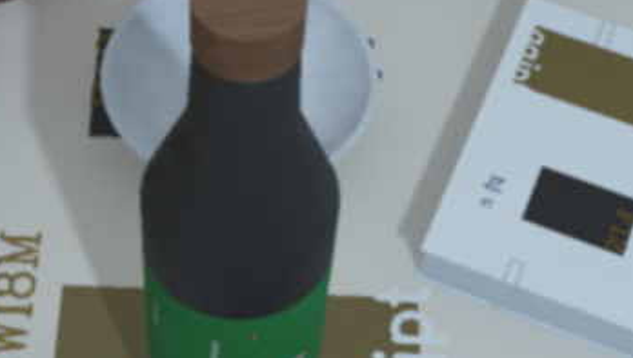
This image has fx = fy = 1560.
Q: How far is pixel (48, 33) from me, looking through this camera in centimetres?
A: 66.8
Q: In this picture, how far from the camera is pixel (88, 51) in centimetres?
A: 66.4
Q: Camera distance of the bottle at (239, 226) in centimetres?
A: 43.7
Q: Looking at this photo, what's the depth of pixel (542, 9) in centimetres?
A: 66.3
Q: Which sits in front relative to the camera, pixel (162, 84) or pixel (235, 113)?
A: pixel (235, 113)
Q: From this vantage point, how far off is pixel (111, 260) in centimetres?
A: 60.9
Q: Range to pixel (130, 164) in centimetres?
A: 63.4
